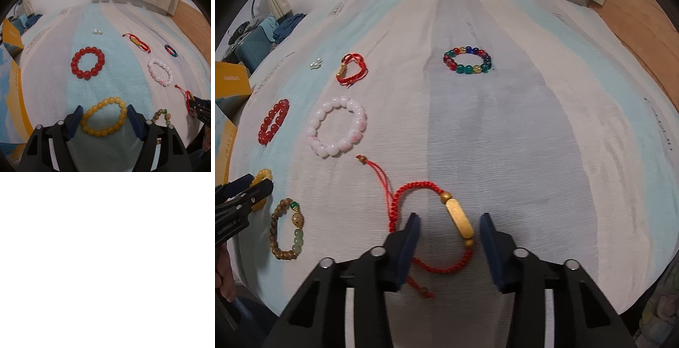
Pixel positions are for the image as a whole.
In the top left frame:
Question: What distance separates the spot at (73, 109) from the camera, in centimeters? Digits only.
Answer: 11.5

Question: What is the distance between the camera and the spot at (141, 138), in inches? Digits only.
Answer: 2.4

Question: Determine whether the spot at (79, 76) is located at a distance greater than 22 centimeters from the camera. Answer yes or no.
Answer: No.

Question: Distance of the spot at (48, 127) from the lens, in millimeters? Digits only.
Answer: 66

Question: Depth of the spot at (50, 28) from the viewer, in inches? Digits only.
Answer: 11.2

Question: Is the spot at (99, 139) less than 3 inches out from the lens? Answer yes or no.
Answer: No.

